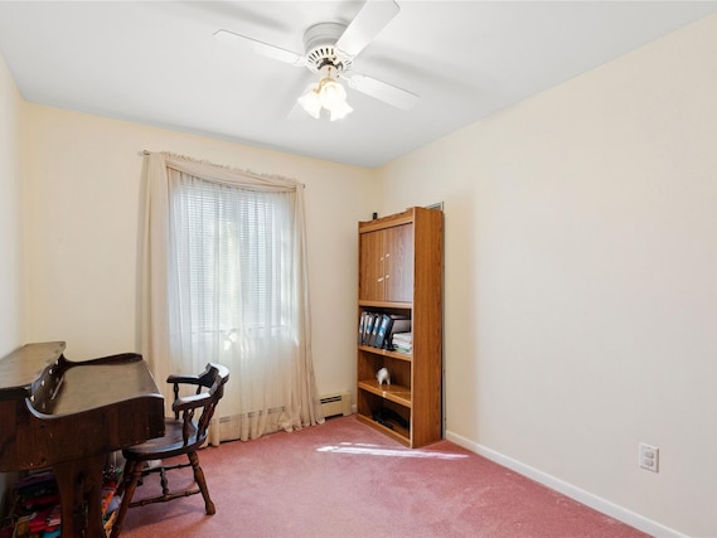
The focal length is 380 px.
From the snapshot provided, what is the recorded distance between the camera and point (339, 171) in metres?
3.66

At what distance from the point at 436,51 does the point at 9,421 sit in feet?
7.75

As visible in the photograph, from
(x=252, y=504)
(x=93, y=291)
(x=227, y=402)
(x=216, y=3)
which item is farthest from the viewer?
(x=227, y=402)

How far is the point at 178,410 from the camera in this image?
1.80m

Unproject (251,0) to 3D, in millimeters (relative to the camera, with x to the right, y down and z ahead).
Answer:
(-446, -1114, 1554)

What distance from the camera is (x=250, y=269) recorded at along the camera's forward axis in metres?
3.09

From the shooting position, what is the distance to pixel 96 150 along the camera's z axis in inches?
99.6

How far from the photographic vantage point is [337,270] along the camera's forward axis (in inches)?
142

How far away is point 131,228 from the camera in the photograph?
2.64m

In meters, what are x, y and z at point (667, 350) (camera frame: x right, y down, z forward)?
(1.46, 0.39, 1.87)

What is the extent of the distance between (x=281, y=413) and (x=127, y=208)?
201 cm

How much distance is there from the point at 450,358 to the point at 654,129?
6.19ft

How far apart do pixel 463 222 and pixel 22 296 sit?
2942mm

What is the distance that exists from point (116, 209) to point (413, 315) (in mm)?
2269

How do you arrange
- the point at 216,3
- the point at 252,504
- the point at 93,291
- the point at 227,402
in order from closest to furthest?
the point at 216,3 < the point at 252,504 < the point at 93,291 < the point at 227,402

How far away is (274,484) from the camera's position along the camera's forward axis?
7.52 ft

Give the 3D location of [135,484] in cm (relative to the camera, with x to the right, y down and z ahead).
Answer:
(-107, 104, 177)

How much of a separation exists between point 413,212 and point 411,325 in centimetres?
89

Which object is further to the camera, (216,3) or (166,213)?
(166,213)

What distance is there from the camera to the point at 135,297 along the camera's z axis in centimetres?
264

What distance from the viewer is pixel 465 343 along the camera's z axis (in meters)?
2.86

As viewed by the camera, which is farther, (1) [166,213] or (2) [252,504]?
(1) [166,213]

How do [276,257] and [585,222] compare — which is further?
[276,257]
